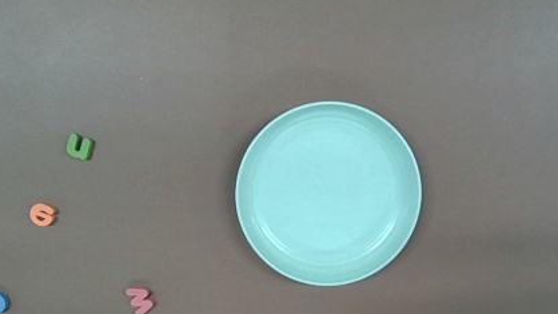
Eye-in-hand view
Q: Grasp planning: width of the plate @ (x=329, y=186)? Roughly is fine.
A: Around 20 centimeters.
